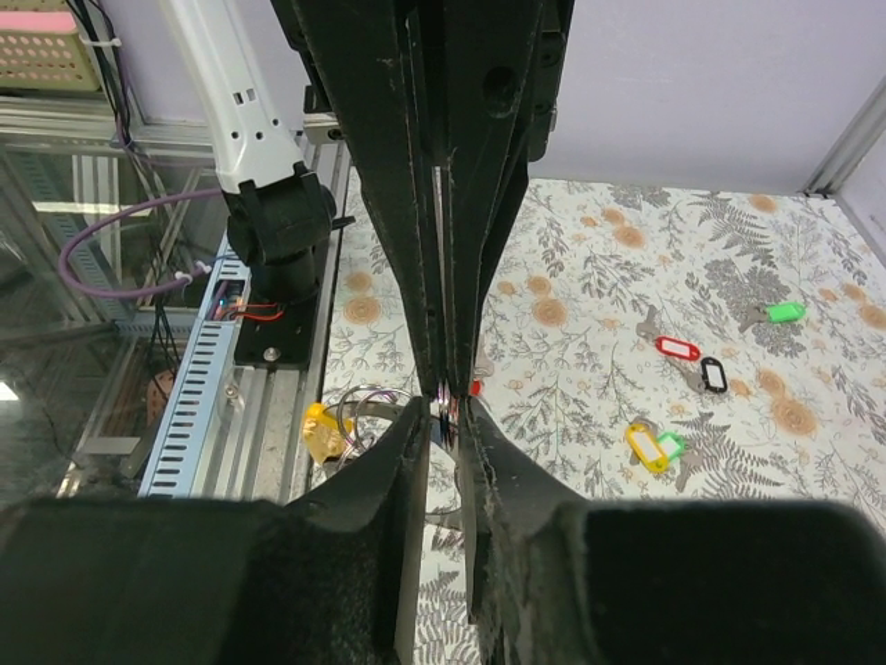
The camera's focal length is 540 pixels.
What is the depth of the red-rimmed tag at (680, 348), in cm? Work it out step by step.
True size ≈ 4.8 cm
Opposite edges: (655, 342), (699, 354)
Apparent size = sqrt((699 - 655)^2 + (354 - 342)^2) = 46 px
Depth = focal length * true size / apparent size = 540 * 4.8 / 46 = 56.3 cm
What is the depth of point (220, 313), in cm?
54.7
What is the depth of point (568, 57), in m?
0.682
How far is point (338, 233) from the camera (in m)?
0.632
